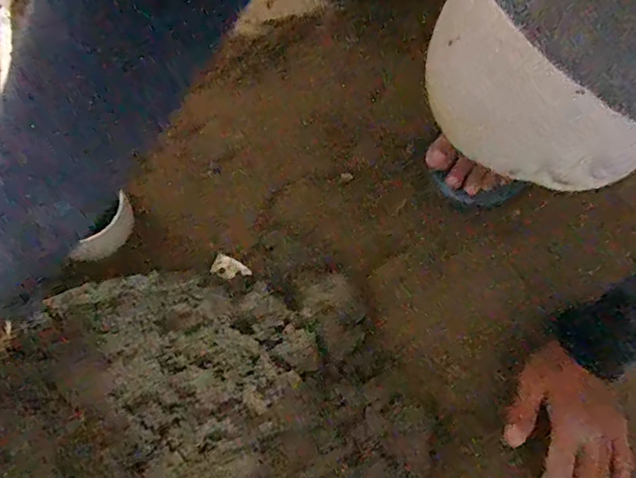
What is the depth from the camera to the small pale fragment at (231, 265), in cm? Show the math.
Edge pixels: (215, 258), (252, 275)
Physical size across the view: about 4.5 cm
Apparent size = sqrt((252 - 215)^2 + (275 - 258)^2) = 41 px
Focal length: about 480 px
Depth = focal length * physical size / apparent size = 480 * 4.5 / 41 = 52.7 cm
